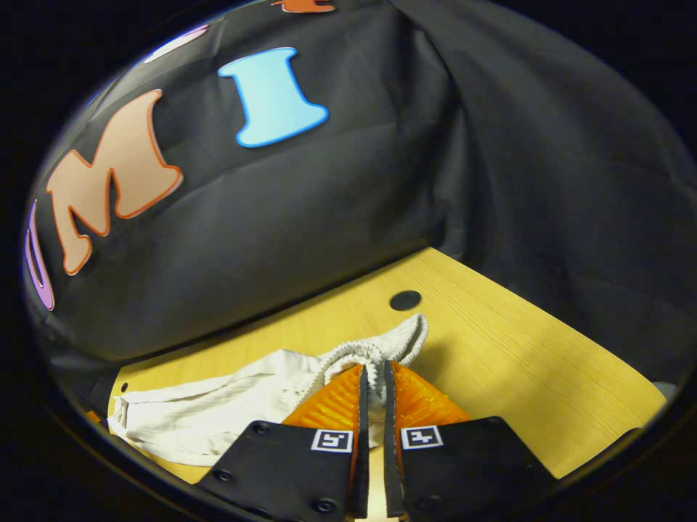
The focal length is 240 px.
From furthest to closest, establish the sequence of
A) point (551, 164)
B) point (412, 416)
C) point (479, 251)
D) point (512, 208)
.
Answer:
point (479, 251) > point (512, 208) > point (551, 164) > point (412, 416)

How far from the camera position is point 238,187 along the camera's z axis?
0.903 ft

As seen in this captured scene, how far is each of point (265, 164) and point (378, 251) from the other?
0.242 meters

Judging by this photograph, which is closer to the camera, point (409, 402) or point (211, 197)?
point (409, 402)

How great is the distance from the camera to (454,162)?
1.225 feet

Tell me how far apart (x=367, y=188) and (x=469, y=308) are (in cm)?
24.4

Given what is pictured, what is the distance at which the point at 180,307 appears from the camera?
31.0 centimetres

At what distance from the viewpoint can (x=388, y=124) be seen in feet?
0.997

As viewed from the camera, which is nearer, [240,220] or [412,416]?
[412,416]

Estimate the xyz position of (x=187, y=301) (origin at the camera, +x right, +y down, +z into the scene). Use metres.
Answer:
(-0.270, 0.072, 0.311)

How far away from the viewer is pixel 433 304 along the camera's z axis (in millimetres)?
304

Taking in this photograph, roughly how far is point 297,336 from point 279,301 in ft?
0.248

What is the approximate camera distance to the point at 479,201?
0.390 metres

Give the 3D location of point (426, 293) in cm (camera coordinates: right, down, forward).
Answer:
(11.6, 5.5, 32.7)

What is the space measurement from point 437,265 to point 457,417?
339 millimetres

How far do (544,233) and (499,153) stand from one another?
0.616 ft

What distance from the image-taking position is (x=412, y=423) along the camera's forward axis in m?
0.069

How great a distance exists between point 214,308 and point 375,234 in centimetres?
30.6

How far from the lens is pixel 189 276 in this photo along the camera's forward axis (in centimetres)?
29.5

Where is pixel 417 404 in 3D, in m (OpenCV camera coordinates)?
(0.030, 0.075, 0.084)

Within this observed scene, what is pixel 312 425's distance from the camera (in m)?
0.071

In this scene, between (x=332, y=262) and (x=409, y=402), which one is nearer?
(x=409, y=402)

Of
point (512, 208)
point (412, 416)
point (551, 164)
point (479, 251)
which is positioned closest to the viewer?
point (412, 416)
